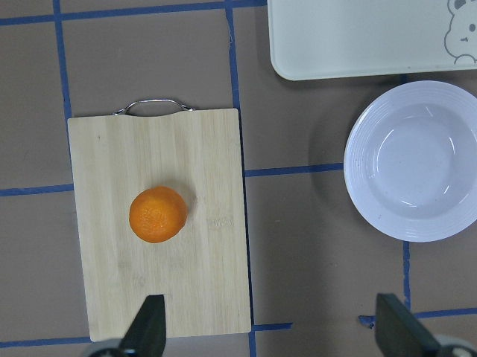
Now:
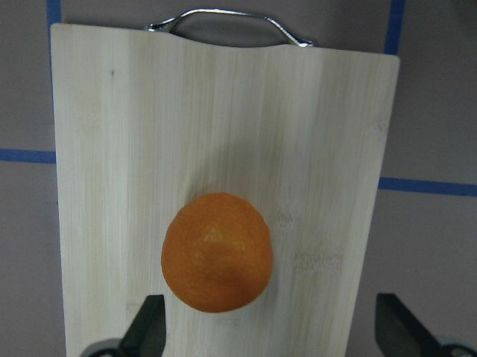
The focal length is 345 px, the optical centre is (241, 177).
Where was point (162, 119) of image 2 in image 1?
[122, 155]
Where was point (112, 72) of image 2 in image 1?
[98, 137]
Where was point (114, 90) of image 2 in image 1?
[99, 146]
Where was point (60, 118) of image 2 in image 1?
[76, 162]
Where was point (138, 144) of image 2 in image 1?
[113, 169]
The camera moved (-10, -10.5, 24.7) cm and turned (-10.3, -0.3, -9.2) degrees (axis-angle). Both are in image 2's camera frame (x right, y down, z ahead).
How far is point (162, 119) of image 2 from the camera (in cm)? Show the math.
Match in image 1: (122, 155)
Lens distortion: small
Corrected for the turn = (122, 155) rotated by (10.3, 0.3, 9.2) degrees = (130, 72)
Disparity in y = 72 − 119 = -47 px
Pixels from centre = 72 − 177 = -105 px
Depth = (focal length × move down − pixels from centre × move ahead) ÷ disparity = (345 × (-10.5) − (-105) × 24.7) ÷ (-47) = (-3622.5 − (-2593.5)) ÷ (-47) = -1029 ÷ (-47) = 21.9 cm
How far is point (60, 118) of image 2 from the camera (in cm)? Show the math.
Match in image 1: (76, 162)
Lens distortion: small
Corrected for the turn = (76, 162) rotated by (10.3, 0.3, 9.2) degrees = (83, 72)
Disparity in y = 72 − 118 = -46 px
Pixels from centre = 72 − 177 = -105 px
Depth = (focal length × move down − pixels from centre × move ahead) ÷ disparity = (345 × (-10.5) − (-105) × 24.7) ÷ (-46) = (-3622.5 − (-2593.5)) ÷ (-46) = -1029 ÷ (-46) = 22.4 cm
